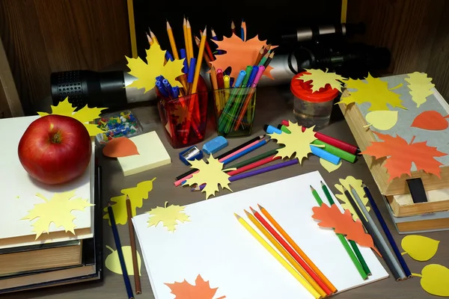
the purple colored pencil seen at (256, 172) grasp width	8 millimeters
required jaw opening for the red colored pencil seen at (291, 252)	7 millimeters
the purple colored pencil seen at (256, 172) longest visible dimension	168 millimeters
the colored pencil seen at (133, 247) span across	6 millimeters
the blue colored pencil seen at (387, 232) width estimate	7 millimeters
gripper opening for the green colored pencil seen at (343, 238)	8 millimeters
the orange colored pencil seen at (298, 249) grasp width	8 millimeters
